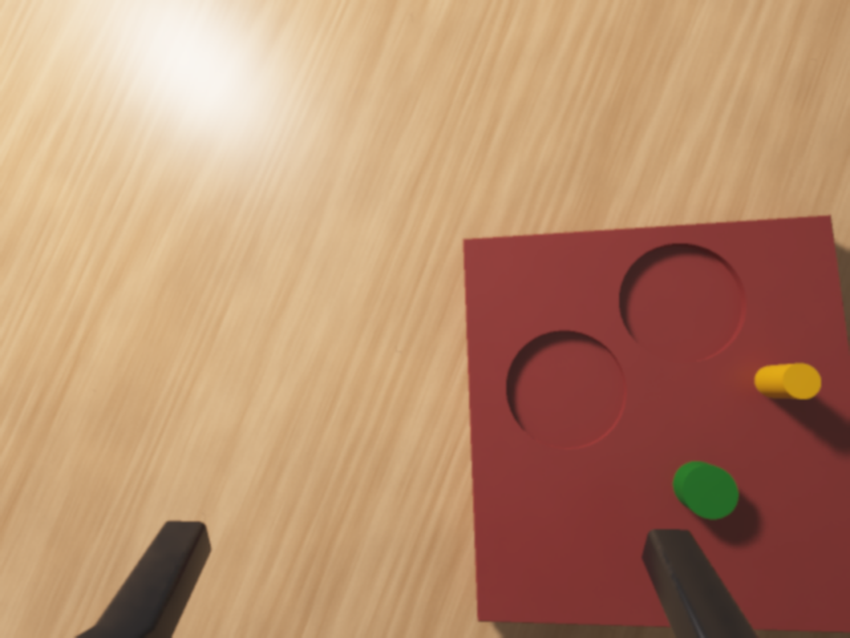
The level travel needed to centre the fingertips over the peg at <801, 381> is 10.8 cm.
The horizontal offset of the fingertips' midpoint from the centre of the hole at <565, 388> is 5.3 cm.
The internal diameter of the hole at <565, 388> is 3.9 cm.
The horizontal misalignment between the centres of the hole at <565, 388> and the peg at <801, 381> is 6.3 cm.
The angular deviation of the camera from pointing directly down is 11°.
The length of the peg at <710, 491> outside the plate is 0.9 cm.
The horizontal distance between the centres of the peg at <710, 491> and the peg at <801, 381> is 4.0 cm.
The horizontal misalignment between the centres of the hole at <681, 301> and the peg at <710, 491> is 5.8 cm.
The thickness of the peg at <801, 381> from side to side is 1.0 cm.
